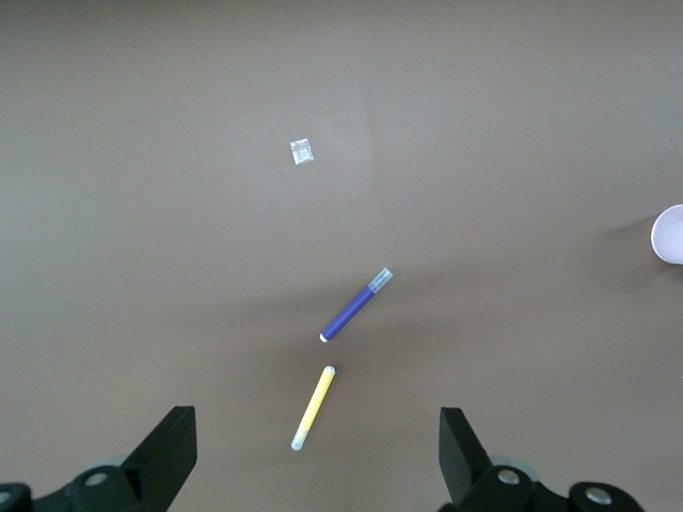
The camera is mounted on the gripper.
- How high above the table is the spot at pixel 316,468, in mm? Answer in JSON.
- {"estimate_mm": 0}
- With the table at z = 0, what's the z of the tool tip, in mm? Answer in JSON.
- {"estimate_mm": 401}
